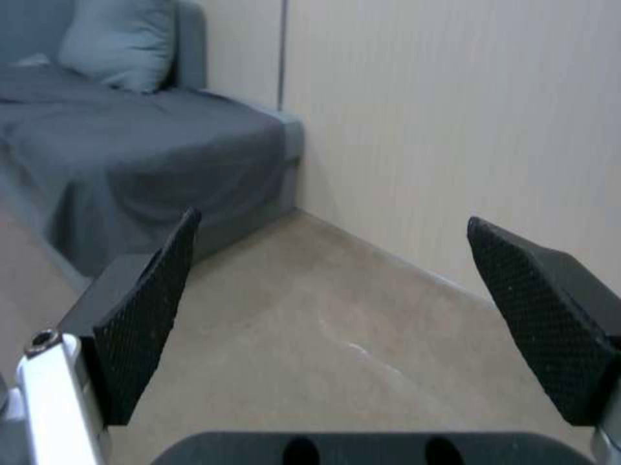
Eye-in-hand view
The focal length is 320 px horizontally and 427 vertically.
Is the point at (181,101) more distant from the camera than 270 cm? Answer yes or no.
no
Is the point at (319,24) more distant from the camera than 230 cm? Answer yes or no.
no
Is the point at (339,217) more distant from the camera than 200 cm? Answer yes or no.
no
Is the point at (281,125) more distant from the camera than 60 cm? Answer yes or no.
yes
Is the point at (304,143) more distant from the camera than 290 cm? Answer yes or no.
no
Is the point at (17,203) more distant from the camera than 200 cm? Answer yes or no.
no
